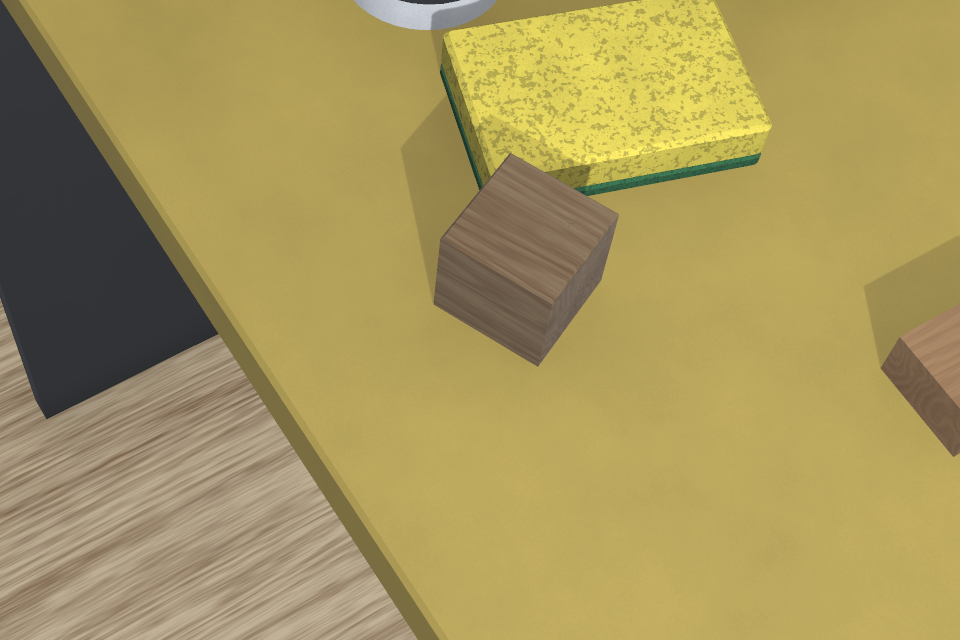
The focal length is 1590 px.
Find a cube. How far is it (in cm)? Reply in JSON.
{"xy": [523, 258], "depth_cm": 52.3}
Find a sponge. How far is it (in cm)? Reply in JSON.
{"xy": [606, 94], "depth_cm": 58.7}
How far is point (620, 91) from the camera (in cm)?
58.8
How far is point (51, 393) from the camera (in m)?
1.235
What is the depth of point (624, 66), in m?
0.594
